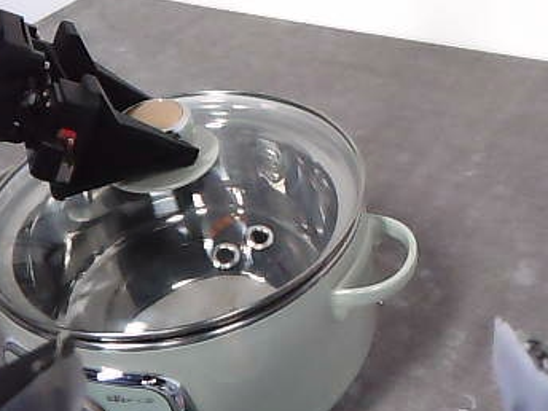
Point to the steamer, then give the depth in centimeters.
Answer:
[250,383], 38.6 centimeters

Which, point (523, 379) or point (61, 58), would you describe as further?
point (61, 58)

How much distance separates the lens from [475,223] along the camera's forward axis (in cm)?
60.1

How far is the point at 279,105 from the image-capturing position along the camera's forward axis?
51.3 centimetres

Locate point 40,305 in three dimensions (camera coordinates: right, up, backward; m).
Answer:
(-0.141, -0.060, -0.438)

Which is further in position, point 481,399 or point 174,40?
point 174,40

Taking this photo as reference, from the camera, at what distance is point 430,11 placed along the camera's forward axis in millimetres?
844

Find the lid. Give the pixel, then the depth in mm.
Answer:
[263, 191], 525 mm

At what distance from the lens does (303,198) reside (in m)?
0.50

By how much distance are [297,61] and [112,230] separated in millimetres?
413

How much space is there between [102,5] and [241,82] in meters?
0.35

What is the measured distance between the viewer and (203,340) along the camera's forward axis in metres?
0.36

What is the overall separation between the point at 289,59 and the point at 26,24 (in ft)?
1.66

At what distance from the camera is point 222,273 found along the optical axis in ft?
1.83

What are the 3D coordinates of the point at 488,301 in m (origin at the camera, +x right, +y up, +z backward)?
(0.160, -0.072, -0.533)

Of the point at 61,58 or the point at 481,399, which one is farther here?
the point at 481,399

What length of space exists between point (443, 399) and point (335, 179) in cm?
16.4

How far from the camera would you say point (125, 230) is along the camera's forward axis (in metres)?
0.53

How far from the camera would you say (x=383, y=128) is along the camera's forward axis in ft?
2.38
